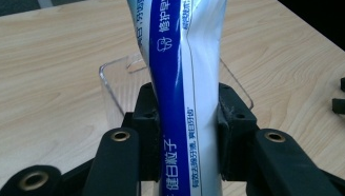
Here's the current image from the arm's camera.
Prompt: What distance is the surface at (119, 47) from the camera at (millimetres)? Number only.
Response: 350

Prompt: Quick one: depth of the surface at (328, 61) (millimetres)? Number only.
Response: 446

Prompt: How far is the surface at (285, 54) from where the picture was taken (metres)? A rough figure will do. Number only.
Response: 0.43

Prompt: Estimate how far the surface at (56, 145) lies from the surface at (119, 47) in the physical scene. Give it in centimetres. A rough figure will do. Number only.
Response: 17

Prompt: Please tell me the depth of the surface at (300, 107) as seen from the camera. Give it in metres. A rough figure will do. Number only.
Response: 0.36

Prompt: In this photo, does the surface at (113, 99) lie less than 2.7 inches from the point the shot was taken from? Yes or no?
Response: No.

